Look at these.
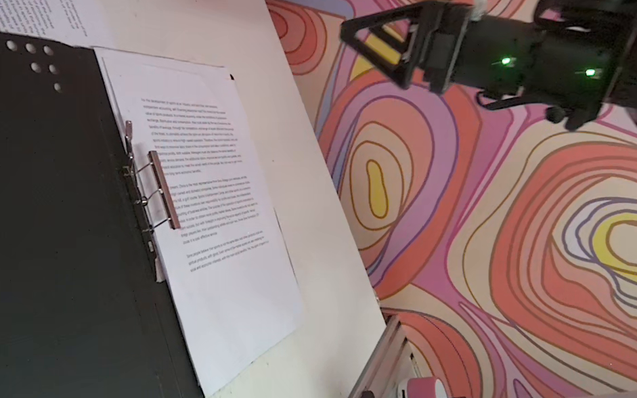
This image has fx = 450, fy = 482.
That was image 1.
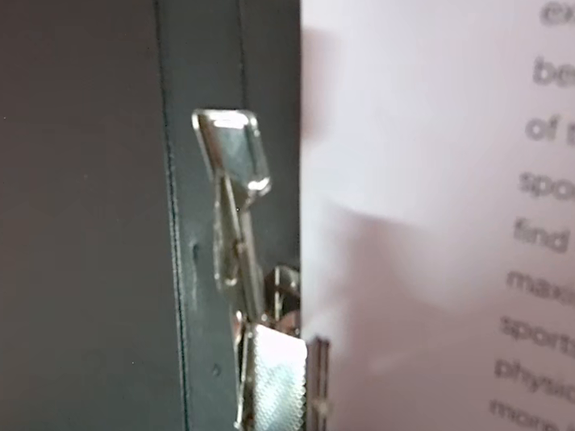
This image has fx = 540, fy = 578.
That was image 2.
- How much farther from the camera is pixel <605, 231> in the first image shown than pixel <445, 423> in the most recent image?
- 61.0 centimeters.
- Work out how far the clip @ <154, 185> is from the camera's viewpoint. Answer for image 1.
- About 40.2 centimeters.
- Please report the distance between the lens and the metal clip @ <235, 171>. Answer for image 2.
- About 10.4 centimeters.
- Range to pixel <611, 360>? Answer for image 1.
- About 73.7 centimeters.
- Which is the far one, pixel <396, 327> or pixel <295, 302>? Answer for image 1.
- Pixel <396, 327>.
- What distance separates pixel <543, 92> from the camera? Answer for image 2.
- About 6.6 centimeters.
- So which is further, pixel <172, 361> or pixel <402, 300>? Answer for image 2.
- Pixel <172, 361>.
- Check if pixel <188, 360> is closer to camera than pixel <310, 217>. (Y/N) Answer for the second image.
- N.
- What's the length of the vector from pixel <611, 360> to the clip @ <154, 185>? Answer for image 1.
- About 69.1 centimeters.
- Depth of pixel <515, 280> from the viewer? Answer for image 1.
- About 75.9 centimeters.
